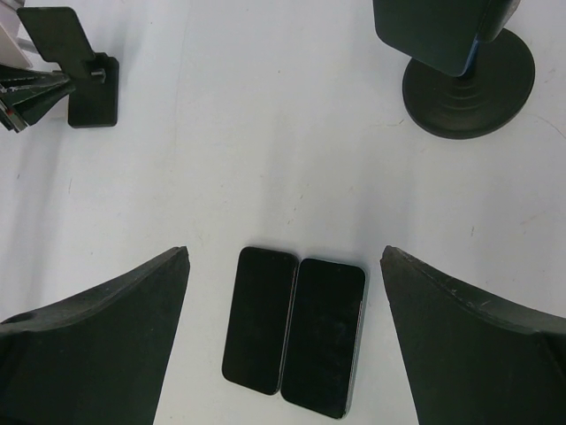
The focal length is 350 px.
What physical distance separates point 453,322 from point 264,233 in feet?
1.027

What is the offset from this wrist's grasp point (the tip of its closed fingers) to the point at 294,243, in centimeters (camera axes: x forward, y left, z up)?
(22.6, -1.0, -1.3)

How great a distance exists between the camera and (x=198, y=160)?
17.51 inches

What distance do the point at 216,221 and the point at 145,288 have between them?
1.045 ft

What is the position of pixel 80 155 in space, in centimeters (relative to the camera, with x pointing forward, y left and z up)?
(53.8, 32.5, 9.4)

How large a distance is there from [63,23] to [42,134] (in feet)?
0.717

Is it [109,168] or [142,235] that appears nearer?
[142,235]

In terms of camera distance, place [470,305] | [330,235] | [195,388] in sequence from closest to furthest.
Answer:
[470,305], [330,235], [195,388]

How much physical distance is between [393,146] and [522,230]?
0.137m

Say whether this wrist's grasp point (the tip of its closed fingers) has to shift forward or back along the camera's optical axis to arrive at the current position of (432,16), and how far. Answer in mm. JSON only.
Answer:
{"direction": "forward", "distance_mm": 53}

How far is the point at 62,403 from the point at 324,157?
1.104 ft

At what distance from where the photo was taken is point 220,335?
0.393m

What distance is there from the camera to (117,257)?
0.473 meters

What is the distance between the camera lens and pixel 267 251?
37.8cm

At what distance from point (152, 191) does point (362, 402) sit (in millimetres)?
358

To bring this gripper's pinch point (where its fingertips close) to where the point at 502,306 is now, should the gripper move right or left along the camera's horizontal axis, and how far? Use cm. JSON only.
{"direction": "right", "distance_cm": 5.3}

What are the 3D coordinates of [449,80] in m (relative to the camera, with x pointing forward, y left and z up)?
(0.323, -0.153, 0.127)

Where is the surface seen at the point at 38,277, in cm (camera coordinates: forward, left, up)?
(53.1, 38.6, -9.7)

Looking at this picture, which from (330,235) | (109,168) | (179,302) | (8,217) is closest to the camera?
(179,302)

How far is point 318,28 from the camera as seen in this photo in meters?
0.407

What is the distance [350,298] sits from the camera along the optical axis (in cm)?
33.4

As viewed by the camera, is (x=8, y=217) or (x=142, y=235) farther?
(x=8, y=217)

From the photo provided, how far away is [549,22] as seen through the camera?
313mm

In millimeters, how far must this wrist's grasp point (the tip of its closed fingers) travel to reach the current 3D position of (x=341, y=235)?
215

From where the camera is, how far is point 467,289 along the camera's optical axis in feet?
0.310

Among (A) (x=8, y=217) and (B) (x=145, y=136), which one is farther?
(A) (x=8, y=217)

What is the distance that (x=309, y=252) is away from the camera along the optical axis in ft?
1.205
